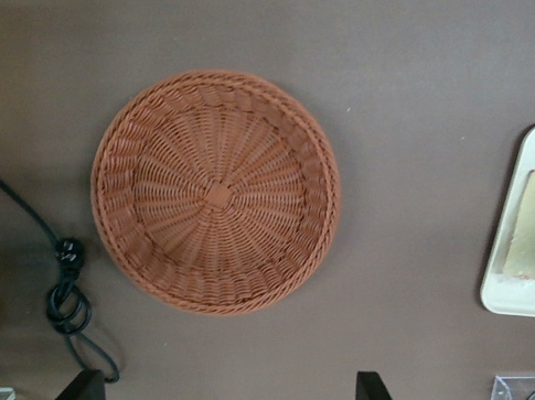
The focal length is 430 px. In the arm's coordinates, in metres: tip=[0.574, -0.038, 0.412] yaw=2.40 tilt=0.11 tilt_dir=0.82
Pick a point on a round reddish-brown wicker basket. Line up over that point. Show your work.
Round reddish-brown wicker basket: at (214, 175)
Spot straight below the gripper: (254, 199)
Offset right in the image ≈ -0.048 m
Offset up in the image ≈ 0.030 m
Image right, in the arm's axes = (cos(yaw), sin(yaw)) = (cos(2.40), sin(2.40)) = (-0.737, 0.675)
Image up, in the arm's axes = (-sin(yaw), cos(yaw)) = (-0.675, -0.737)
Move = offset right × image right + offset up × image up = -0.048 × (-0.737, 0.675) + 0.030 × (-0.675, -0.737) = (0.015, -0.055) m
New position = tip + move = (0.574, -0.038) + (0.015, -0.055) = (0.589, -0.093) m
Distance to move = √(0.015² + (-0.055)²) = 0.057 m
Lined up before moving (within 0.02 m)? 0.057 ≥ 0.02, so no
